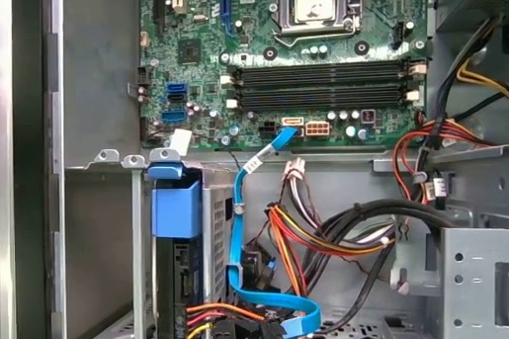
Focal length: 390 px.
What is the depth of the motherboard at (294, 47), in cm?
33.7
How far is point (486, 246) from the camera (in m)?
0.175
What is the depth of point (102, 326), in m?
0.293
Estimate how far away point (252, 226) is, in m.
0.358
